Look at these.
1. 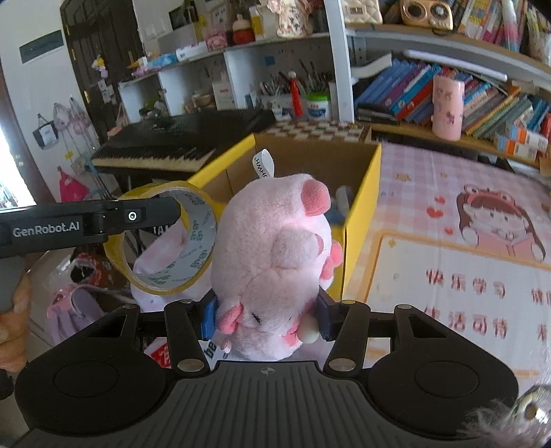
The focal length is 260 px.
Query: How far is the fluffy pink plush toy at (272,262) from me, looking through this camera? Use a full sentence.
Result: The fluffy pink plush toy at (272,262) has a depth from the camera of 10.9 cm.
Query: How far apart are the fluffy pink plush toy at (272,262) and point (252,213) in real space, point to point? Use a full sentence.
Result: The vector from the fluffy pink plush toy at (272,262) to point (252,213) has a length of 2.3 cm.
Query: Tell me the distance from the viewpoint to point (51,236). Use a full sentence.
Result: The estimated depth of point (51,236) from the camera is 8.1 cm.
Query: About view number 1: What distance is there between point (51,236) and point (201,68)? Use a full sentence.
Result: The straight-line distance between point (51,236) and point (201,68) is 127.8 cm.
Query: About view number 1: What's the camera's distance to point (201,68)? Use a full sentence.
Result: Point (201,68) has a depth from the camera of 105.9 cm.
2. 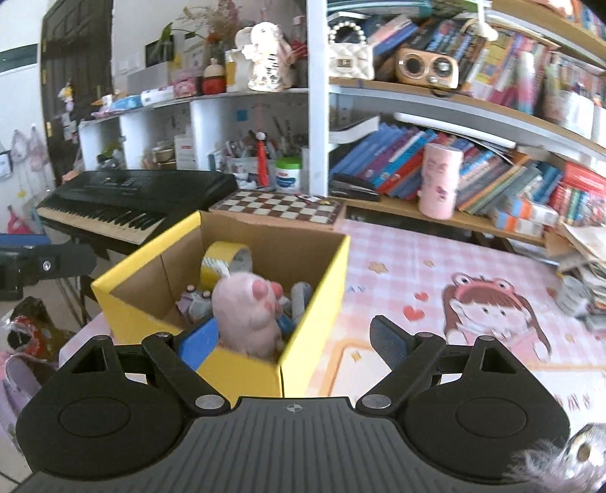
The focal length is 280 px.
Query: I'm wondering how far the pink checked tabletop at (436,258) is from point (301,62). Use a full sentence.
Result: The 3D distance between point (301,62) and the pink checked tabletop at (436,258) comes to 56.8 cm.
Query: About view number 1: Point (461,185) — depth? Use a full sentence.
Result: Along the camera's viewing axis, point (461,185) is 42.5 cm out.
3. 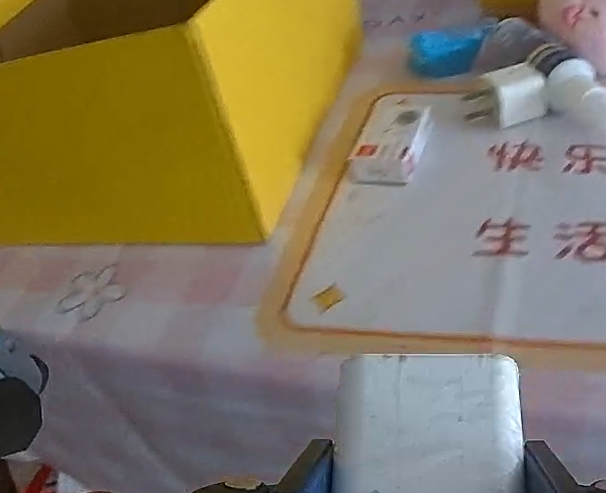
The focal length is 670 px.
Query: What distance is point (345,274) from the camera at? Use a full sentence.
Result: The estimated depth of point (345,274) from the camera is 29.8 cm.
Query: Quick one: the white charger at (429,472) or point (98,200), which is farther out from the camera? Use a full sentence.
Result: Ranking point (98,200) and the white charger at (429,472) by depth, the farther comes out as point (98,200).
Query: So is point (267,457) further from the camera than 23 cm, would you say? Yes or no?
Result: yes
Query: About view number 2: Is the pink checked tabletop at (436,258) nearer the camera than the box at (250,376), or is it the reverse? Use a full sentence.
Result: Of the pink checked tabletop at (436,258) and the box at (250,376), the lower depth value goes to the box.
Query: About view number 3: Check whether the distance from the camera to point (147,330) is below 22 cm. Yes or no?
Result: no
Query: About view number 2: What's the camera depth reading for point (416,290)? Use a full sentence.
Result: The distance from the camera to point (416,290) is 42.8 cm.
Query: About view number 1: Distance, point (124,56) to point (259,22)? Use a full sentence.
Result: A straight line from point (124,56) to point (259,22) would be 121.1 cm long.
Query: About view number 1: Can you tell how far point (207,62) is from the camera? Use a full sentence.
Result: The distance between the lens and point (207,62) is 102.2 cm.
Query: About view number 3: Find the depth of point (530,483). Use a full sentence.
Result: The z-distance from the camera to point (530,483) is 11.4 cm.
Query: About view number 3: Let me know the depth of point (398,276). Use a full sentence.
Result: As far as I can tell, point (398,276) is 28.9 cm from the camera.
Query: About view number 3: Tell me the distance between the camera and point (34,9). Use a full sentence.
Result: Measured from the camera, point (34,9) is 45.4 cm away.
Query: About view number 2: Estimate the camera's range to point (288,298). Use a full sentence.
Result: Point (288,298) lies at roughly 37.9 cm from the camera.
